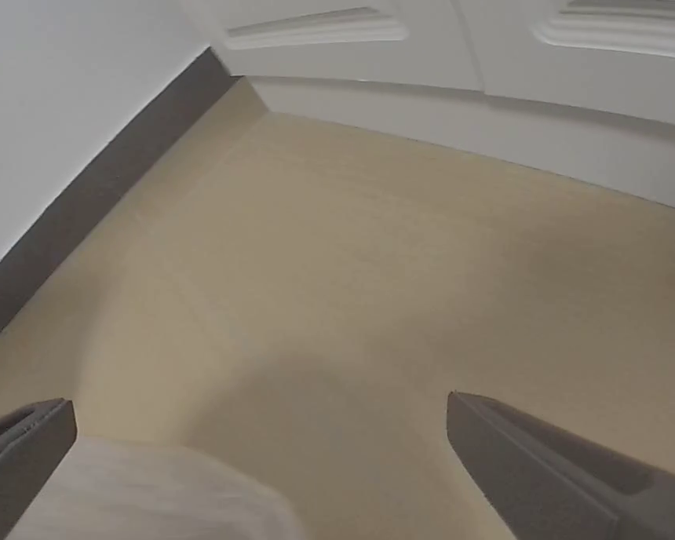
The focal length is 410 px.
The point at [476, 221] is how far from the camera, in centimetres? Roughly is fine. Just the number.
33
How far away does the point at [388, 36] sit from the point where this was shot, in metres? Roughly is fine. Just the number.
0.29
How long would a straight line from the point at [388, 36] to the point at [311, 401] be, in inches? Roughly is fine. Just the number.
11
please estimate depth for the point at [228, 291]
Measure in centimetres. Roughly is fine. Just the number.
42
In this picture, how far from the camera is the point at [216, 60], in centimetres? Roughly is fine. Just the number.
69
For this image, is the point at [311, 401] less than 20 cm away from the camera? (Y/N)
N
